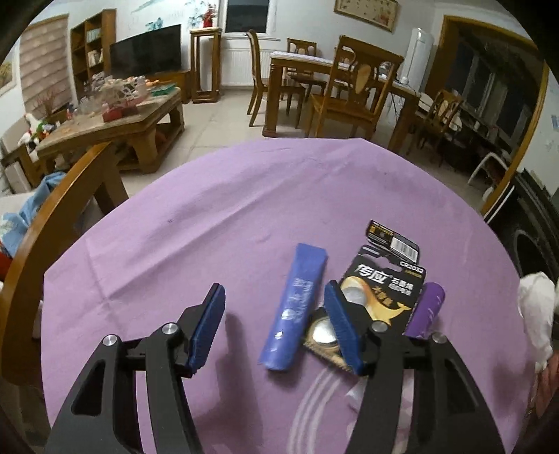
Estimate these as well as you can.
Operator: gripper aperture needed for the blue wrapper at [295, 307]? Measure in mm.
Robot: About 19 mm.
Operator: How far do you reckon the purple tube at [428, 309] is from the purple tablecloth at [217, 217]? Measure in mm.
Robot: They're about 176 mm apart.
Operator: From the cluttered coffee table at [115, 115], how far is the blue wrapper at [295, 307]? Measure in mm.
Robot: My estimate is 1656 mm.
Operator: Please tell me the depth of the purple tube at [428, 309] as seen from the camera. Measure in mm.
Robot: Close to 112 mm.
